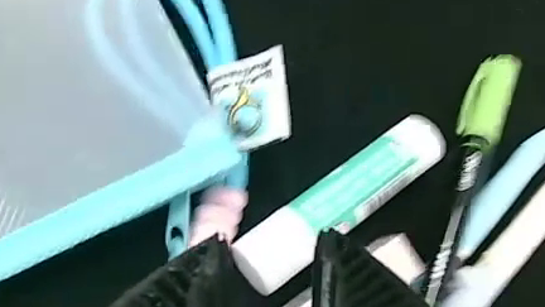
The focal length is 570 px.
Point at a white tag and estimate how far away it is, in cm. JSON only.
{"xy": [247, 87], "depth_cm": 18.6}
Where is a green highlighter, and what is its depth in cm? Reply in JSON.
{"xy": [486, 102], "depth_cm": 22.2}
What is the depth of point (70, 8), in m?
0.194
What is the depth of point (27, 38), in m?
0.188
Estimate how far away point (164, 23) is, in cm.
20.2
